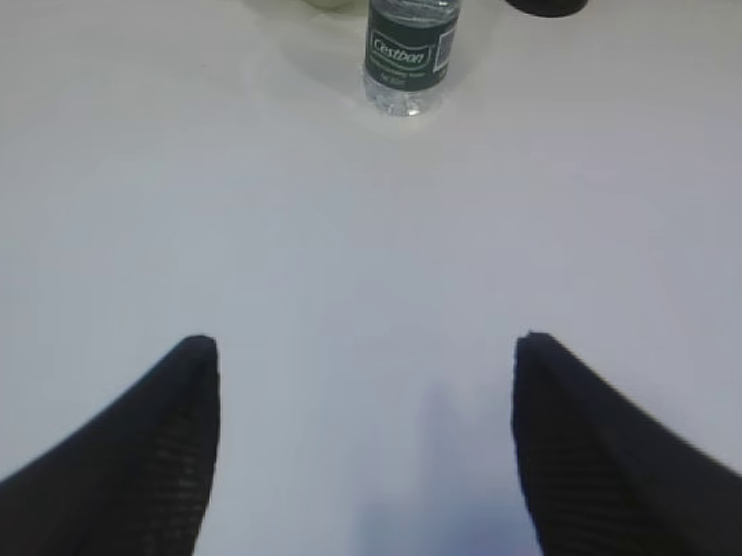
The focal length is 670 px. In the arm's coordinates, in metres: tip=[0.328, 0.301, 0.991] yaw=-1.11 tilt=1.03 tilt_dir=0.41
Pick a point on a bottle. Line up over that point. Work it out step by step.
Bottle: at (415, 17)
Spot straight below the gripper: below the picture
Error right in the picture ≈ 0.044 m
Error up in the picture ≈ 0.300 m
Picture right, in the arm's axes = (cos(yaw), sin(yaw)) = (cos(-1.11), sin(-1.11)) = (0.445, -0.896)
Picture up, in the arm's axes = (-sin(yaw), cos(yaw)) = (0.896, 0.445)
Move = error right × picture right + error up × picture up = 0.044 × (0.445, -0.896) + 0.300 × (0.896, 0.445) = (0.288, 0.094) m
New position = tip + move = (0.328, 0.301) + (0.288, 0.094) = (0.616, 0.395) m
Distance to move = √(0.288² + 0.094²) = 0.303 m
Lined up before the move (within 0.02 m)? 0.303 ≥ 0.02, so no
